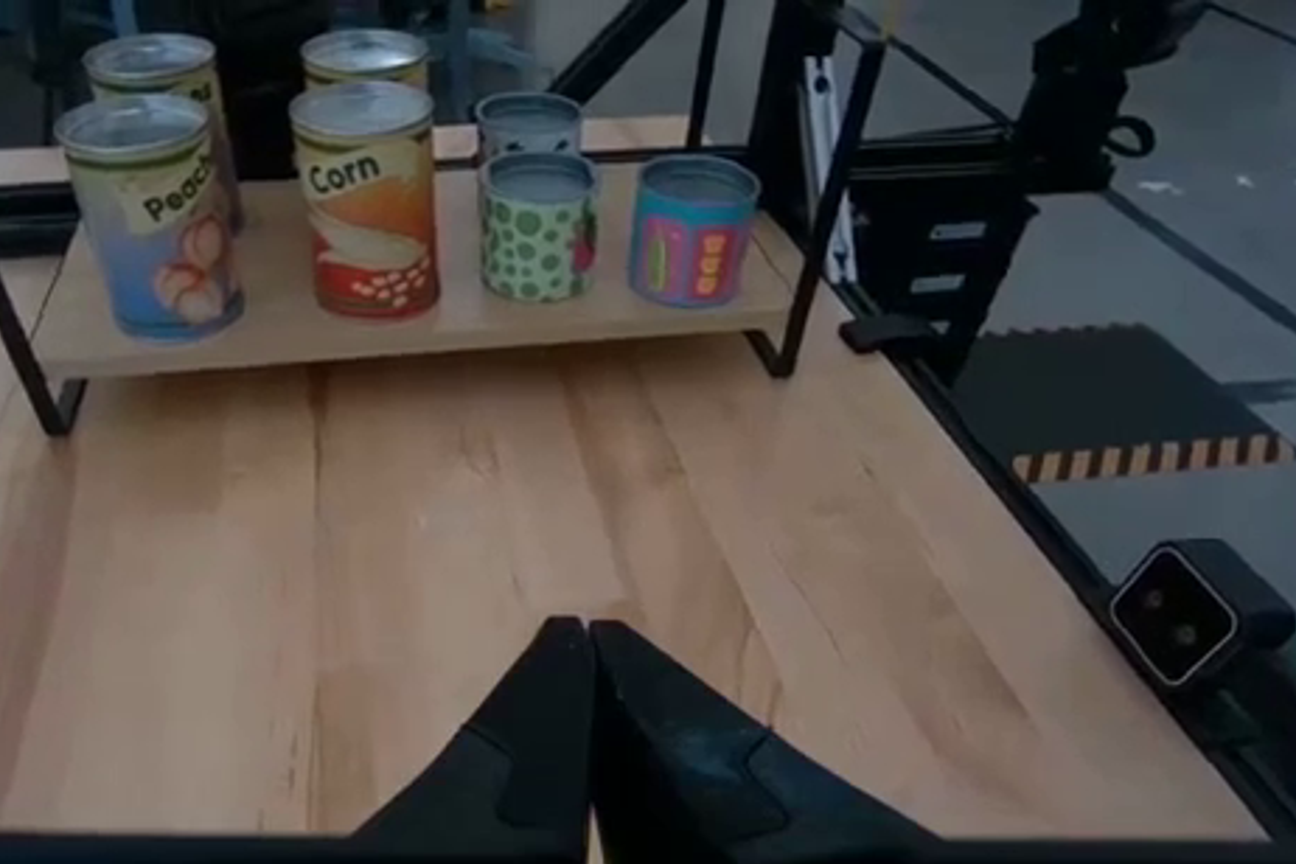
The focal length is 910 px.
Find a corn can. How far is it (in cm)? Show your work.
Position in the image: (363, 192)
Edges: (358, 83), (373, 318)
Size in pixels = sqrt((373 - 358)^2 + (318 - 83)^2) = 235 px
Actual size ≈ 11.2 cm
Depth = focal length * actual size / size in pixels = 910 * 11.2 / 235 = 43.4 cm
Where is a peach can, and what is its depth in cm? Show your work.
Position in the image: (150, 217)
Edges: (126, 98), (186, 340)
Size in pixels = sqrt((186 - 126)^2 + (340 - 98)^2) = 249 px
Actual size ≈ 11.5 cm
Depth = focal length * actual size / size in pixels = 910 * 11.5 / 249 = 42.0 cm
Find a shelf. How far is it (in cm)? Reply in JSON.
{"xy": [455, 304], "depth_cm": 49.7}
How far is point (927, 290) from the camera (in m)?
0.757
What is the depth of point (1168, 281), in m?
2.476
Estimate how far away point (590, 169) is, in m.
0.481
